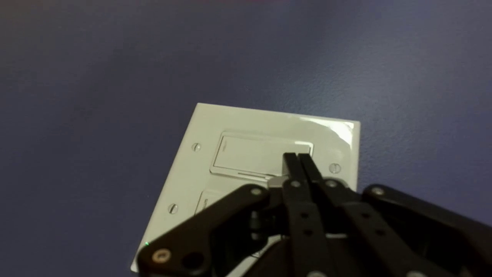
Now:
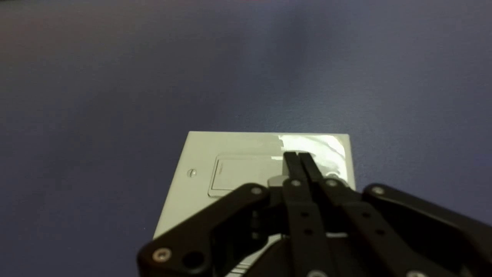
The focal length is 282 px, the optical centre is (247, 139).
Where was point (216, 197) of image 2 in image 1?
[217, 175]
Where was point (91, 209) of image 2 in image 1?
[100, 173]
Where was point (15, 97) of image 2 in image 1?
[32, 50]
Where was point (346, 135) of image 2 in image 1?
[357, 122]
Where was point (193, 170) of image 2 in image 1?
[197, 144]
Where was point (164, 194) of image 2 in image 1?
[168, 165]
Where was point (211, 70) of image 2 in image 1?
[226, 36]
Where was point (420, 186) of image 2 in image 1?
[426, 185]
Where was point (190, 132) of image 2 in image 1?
[198, 104]
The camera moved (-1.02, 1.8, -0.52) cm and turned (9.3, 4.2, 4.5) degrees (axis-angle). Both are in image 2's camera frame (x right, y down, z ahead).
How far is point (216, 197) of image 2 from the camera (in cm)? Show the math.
In image 1: (217, 175)
Lens distortion: small
Without the rotation = (217, 175) rotated by (-9.3, -4.2, -4.5) degrees = (199, 227)
Parallax in y = 227 - 197 = 30 px
Pixels from centre = 227 - 139 = 88 px
Depth = (focal length × move down - pixels from centre × move ahead) / parallax = (282 × 1.8 - 88 × (-0.52)) / 30 = (507.6 - (-45.76)) / 30 = 553.36 / 30 = 18.4 cm
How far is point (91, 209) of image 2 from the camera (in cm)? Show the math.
In image 1: (100, 173)
Lens distortion: small
Without the rotation = (100, 173) rotated by (-9.3, -4.2, -4.5) degrees = (72, 237)
Parallax in y = 237 - 209 = 28 px
Pixels from centre = 237 - 139 = 98 px
Depth = (focal length × move down - pixels from centre × move ahead) / parallax = (282 × 1.8 - 98 × (-0.52)) / 28 = (507.6 - (-50.96)) / 28 = 558.56 / 28 = 19.9 cm
